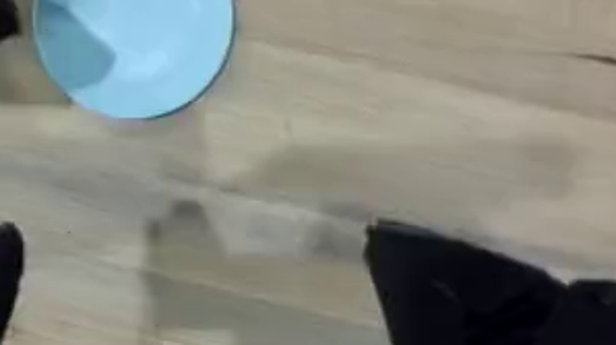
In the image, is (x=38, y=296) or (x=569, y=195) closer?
(x=38, y=296)

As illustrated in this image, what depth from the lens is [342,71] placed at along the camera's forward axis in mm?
443

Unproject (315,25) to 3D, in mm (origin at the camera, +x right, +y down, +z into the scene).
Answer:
(3, -84, 441)

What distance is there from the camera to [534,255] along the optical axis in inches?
17.96

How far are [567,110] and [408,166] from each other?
0.308 feet

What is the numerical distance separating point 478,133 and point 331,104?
0.277 ft

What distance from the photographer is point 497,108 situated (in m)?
0.452

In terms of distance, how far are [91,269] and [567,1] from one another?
0.311m

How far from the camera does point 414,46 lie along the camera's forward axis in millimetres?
447

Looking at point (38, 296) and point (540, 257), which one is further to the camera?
point (540, 257)

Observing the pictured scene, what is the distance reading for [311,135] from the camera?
1.450 ft

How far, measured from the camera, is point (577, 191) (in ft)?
1.501

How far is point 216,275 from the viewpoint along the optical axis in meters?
0.438

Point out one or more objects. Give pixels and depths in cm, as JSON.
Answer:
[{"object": "blue plate", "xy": [133, 15], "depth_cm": 42.5}]

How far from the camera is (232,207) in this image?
438 mm

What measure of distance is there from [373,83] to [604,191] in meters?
0.144

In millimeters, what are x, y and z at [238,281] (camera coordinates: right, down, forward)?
(-41, 64, 439)
